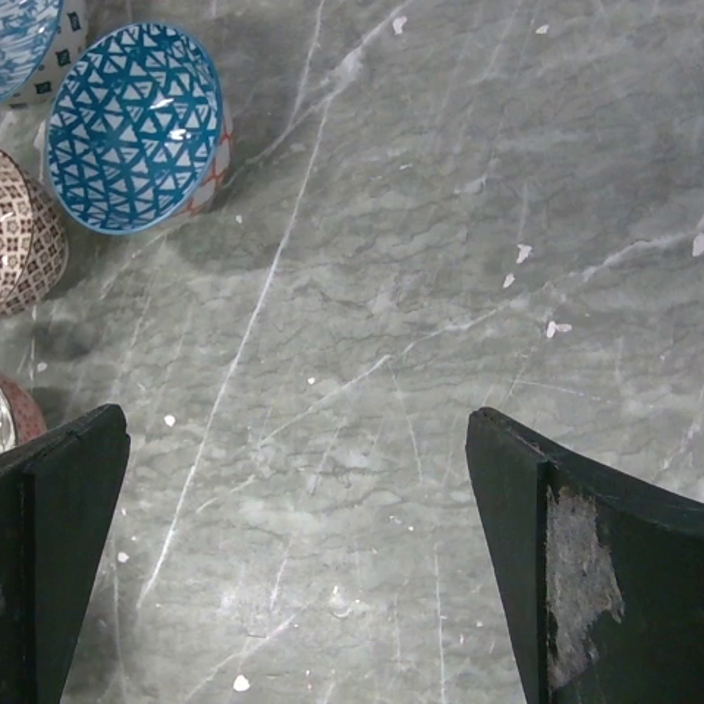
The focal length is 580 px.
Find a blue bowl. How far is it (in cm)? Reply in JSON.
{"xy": [138, 110], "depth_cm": 35.4}
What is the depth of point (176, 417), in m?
0.36
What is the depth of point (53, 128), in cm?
33.0
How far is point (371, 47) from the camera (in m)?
0.32
